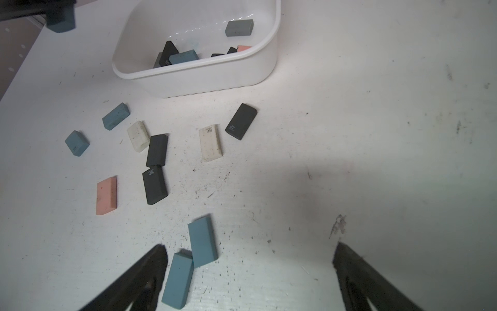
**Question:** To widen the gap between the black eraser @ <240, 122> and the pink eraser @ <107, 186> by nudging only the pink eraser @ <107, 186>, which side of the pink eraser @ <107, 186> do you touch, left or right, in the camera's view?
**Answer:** Right.

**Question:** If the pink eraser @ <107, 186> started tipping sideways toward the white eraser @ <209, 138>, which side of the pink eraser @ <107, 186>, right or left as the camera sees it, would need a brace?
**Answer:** Right.

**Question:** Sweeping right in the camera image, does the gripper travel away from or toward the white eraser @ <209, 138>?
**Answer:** Away from.

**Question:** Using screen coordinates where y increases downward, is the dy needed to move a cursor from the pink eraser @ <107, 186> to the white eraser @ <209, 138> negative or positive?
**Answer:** Negative.

